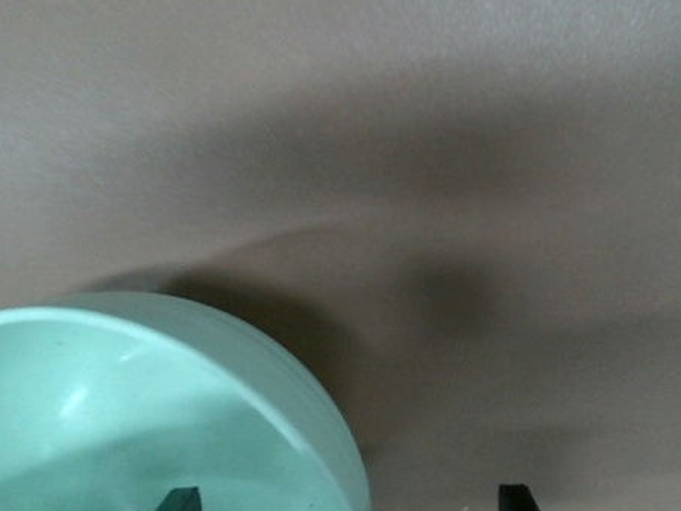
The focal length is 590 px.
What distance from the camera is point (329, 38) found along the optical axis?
149 mm

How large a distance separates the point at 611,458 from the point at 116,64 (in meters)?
0.179

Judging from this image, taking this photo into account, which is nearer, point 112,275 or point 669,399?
point 669,399

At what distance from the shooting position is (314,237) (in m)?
0.167

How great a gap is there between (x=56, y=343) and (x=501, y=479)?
0.461 ft

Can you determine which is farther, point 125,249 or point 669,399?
point 125,249

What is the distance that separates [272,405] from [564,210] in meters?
0.086

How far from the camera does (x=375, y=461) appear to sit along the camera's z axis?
0.612 ft

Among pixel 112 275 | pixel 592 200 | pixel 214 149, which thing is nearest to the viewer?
pixel 592 200

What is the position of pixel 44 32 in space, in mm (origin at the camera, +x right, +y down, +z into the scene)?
(-80, -61, 170)

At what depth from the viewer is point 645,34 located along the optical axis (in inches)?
5.05

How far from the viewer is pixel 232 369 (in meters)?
0.133

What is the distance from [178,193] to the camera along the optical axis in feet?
0.571

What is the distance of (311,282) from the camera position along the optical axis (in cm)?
17.2

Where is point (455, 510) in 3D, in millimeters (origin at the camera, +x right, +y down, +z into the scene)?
(37, 83, 183)

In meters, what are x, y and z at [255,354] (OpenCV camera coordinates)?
(-0.020, 0.024, 0.144)

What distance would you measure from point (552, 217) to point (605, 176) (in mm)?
16

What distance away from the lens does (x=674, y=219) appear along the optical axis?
138 millimetres

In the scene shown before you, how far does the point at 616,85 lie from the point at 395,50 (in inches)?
2.08

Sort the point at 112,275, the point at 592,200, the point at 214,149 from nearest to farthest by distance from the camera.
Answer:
1. the point at 592,200
2. the point at 214,149
3. the point at 112,275

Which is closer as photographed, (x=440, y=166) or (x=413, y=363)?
(x=440, y=166)

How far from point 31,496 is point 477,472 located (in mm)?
140

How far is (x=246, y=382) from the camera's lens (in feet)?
0.430
